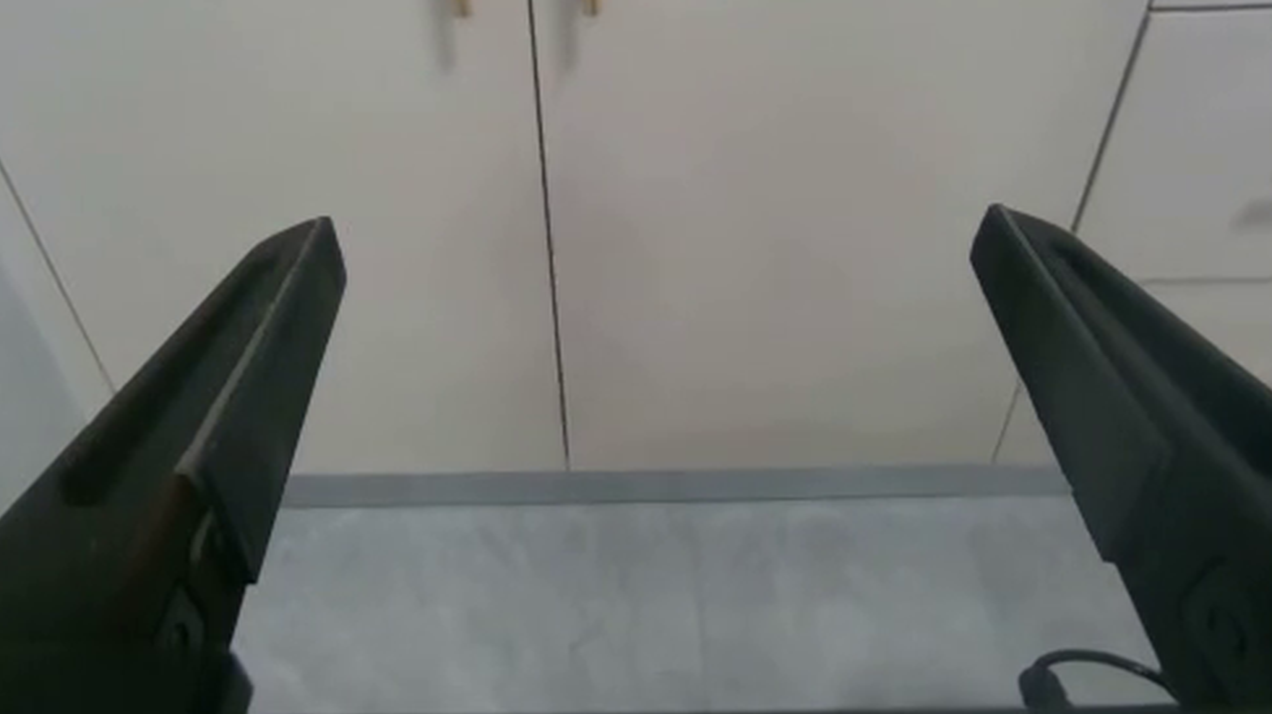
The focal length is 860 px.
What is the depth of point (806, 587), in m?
0.822
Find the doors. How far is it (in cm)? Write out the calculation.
Location: (811, 113)
Edge pixels: (548, 134), (1098, 134)
Span in the image = 1098 − 548 = 550 px
Real span ≈ 39.4 cm
Depth = focal length × real span / span in the image = 860 × 39.4 / 550 = 61.6 cm
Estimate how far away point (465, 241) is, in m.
0.661
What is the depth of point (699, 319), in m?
0.710
